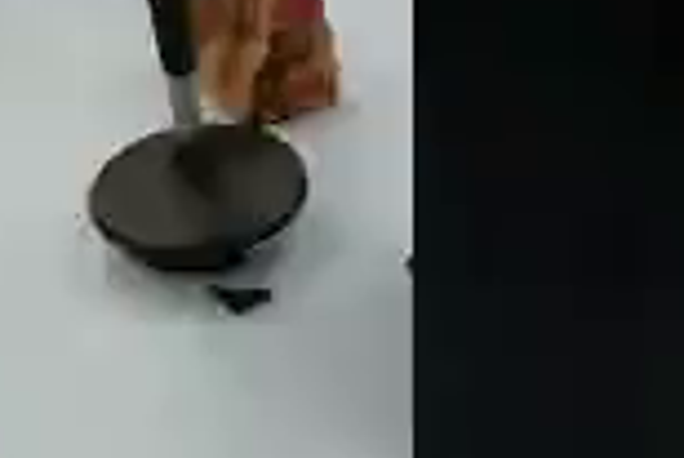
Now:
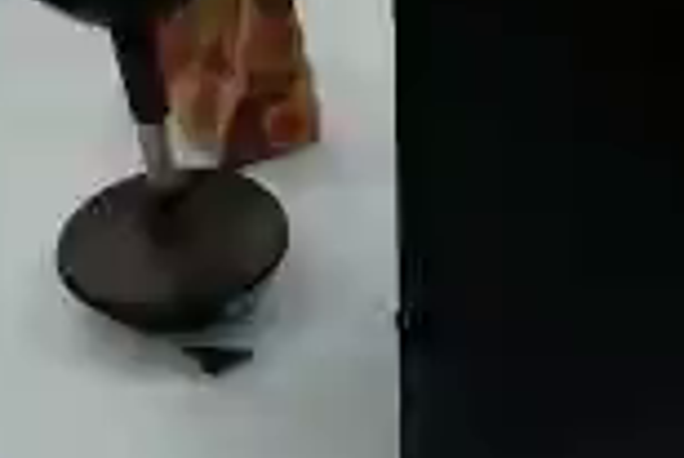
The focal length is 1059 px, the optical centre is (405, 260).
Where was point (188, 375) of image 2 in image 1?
[214, 313]
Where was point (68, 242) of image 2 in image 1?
[101, 190]
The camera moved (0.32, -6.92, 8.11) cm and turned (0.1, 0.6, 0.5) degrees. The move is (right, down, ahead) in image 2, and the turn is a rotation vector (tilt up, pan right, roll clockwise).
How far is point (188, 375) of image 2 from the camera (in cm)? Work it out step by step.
In image 1: (214, 313)
Lens distortion: small
Corrected for the turn = (214, 313) rotated by (-0.1, -0.6, -0.5) degrees = (203, 317)
Parallax in y = 317 − 375 = -58 px
Pixels from centre = 317 − 260 = 57 px
Depth = (focal length × move down − pixels from centre × move ahead) ÷ parallax = (1059 × (-6.92) − 57 × 8.11) ÷ (-58) = (-7328.28 − 462.27) ÷ (-58) = -7790.55 ÷ (-58) = 134.3 cm
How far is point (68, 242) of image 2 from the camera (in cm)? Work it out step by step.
In image 1: (101, 190)
Lens distortion: small
Corrected for the turn = (101, 190) rotated by (-0.1, -0.6, -0.5) degrees = (88, 194)
Parallax in y = 194 − 242 = -48 px
Pixels from centre = 194 − 260 = -66 px
Depth = (focal length × move down − pixels from centre × move ahead) ÷ parallax = (1059 × (-6.92) − (-66) × 8.11) ÷ (-48) = (-7328.28 − (-535.26)) ÷ (-48) = -6793.02 ÷ (-48) = 141.5 cm
